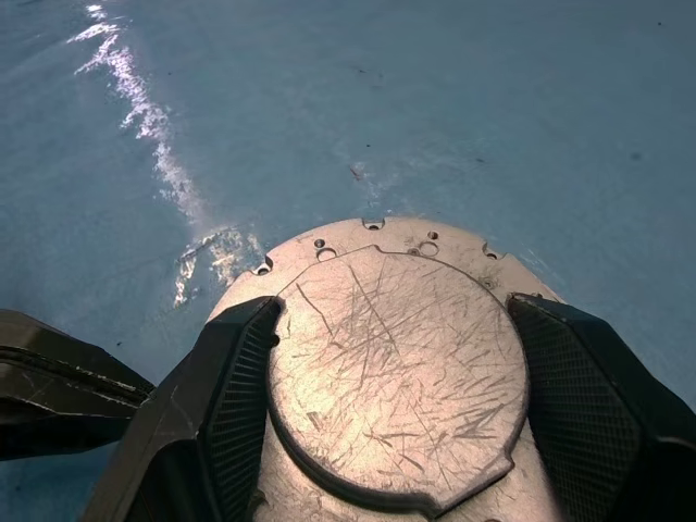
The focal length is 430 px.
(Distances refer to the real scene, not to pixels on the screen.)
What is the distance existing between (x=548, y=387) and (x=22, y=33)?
0.40 metres

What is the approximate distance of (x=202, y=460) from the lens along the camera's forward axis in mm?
62

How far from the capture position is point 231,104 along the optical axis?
0.797 feet

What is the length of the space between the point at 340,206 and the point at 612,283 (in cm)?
11.0

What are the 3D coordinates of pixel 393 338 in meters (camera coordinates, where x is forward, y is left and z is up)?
(0.094, -0.011, -0.016)

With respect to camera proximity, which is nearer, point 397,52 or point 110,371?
point 110,371

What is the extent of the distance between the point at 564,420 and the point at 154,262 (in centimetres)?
15.5

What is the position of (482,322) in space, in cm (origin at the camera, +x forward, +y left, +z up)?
(9.4, -3.1, -1.3)

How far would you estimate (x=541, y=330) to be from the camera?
86 millimetres

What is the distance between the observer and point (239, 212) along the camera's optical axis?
0.625 feet

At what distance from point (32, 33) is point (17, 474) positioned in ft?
1.04

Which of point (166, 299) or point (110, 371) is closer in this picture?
point (110, 371)

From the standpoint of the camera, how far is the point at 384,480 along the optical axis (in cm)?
7.6

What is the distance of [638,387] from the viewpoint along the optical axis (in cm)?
6.5

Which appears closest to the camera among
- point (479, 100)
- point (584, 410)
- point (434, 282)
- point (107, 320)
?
point (584, 410)

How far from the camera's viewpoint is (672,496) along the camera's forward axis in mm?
58

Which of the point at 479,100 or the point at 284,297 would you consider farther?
the point at 479,100

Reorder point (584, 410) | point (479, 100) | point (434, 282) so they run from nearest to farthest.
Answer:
point (584, 410)
point (434, 282)
point (479, 100)

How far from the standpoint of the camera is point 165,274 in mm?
170

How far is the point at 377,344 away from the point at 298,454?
2.7 centimetres

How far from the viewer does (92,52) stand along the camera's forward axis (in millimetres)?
286

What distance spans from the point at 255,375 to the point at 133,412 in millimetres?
42

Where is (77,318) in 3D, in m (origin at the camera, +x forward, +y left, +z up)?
(0.161, 0.099, -0.021)
